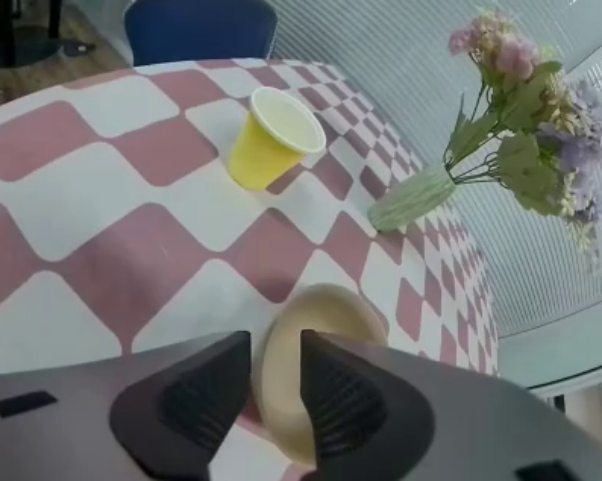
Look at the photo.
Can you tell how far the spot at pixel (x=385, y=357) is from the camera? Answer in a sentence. The picture puts the spot at pixel (x=385, y=357) at a depth of 0.079 meters.
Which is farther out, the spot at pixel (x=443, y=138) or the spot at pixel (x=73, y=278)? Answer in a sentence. As for the spot at pixel (x=443, y=138) and the spot at pixel (x=73, y=278), the farther away is the spot at pixel (x=443, y=138).
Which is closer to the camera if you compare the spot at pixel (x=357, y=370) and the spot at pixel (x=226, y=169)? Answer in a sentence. Of the spot at pixel (x=357, y=370) and the spot at pixel (x=226, y=169), the lower depth value goes to the spot at pixel (x=357, y=370).
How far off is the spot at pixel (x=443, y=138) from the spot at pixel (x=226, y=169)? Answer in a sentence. The distance from the spot at pixel (x=226, y=169) to the spot at pixel (x=443, y=138) is 0.837 meters.
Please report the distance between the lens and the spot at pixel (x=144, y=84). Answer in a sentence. The spot at pixel (x=144, y=84) lies at roughly 0.186 meters from the camera.
